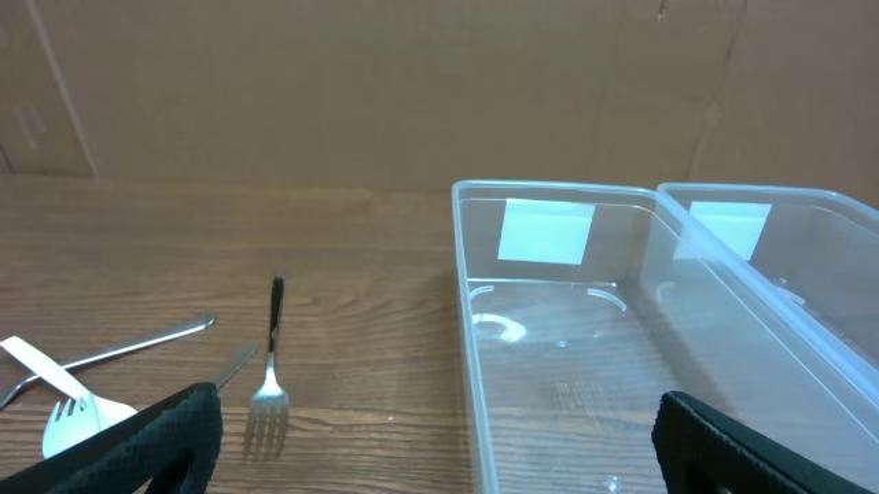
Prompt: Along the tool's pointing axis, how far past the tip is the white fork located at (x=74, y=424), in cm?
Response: 11.2

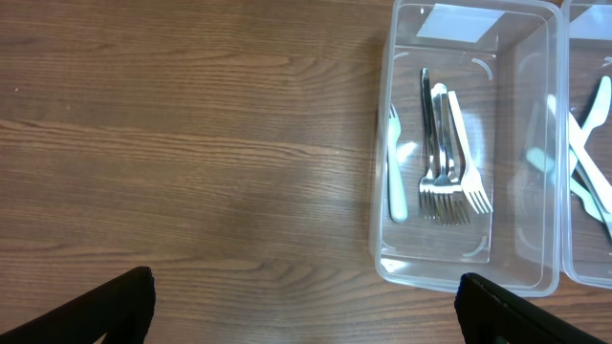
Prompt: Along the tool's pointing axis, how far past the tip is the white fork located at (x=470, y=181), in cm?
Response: 29.1

